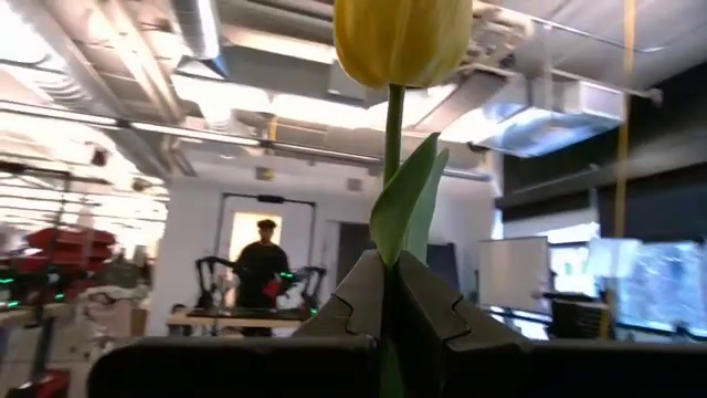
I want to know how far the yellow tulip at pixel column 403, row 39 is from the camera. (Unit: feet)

That's 0.3 ft.

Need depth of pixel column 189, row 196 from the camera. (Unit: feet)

Estimated at 14.6 ft.

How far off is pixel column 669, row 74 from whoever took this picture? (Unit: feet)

Around 9.6 ft.

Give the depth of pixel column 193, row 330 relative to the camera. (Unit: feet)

Pixel column 193, row 330 sits about 8.8 ft away.

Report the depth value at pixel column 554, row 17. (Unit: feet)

Roughly 8.1 ft from the viewpoint.

